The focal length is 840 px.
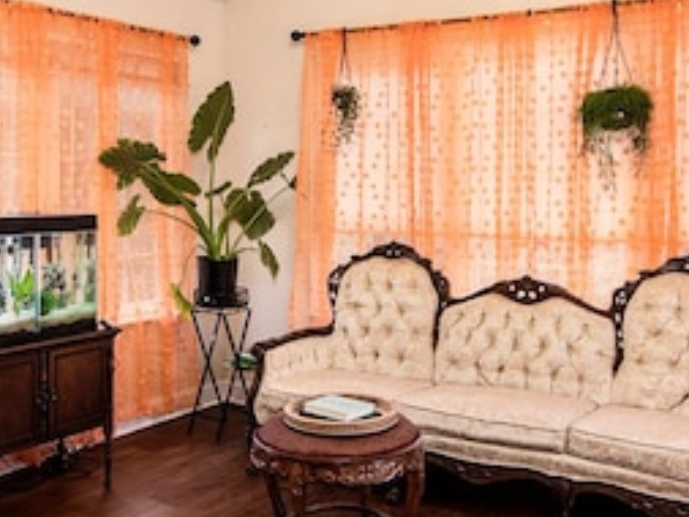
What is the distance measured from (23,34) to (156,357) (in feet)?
6.97

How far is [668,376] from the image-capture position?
3.99 meters

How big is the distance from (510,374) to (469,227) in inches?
35.8

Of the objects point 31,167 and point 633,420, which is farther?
point 31,167

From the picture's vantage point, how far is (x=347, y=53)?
17.0 feet

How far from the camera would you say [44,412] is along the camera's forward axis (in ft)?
13.3

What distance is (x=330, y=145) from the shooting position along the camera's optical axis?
5262mm

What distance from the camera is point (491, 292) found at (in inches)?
179

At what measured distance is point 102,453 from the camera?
4.86 m

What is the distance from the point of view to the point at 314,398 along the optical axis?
12.6 ft

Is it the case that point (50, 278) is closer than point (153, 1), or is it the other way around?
point (50, 278)

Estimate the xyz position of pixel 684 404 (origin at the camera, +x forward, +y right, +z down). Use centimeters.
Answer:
(393, 157, 66)

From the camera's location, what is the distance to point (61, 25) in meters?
4.56

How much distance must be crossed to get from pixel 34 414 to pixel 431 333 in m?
2.05

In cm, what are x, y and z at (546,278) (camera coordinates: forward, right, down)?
(459, 110, 10)

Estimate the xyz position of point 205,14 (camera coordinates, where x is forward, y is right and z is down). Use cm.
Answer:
(562, -95, -168)

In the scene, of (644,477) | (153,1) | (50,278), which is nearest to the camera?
(644,477)

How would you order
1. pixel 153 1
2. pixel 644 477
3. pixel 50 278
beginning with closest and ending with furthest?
pixel 644 477, pixel 50 278, pixel 153 1

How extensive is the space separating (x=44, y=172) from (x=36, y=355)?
1.07 meters

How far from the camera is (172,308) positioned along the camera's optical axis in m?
5.41

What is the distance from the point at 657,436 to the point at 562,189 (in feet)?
4.89

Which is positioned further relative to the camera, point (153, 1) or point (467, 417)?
point (153, 1)

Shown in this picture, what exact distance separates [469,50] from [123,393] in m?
2.90
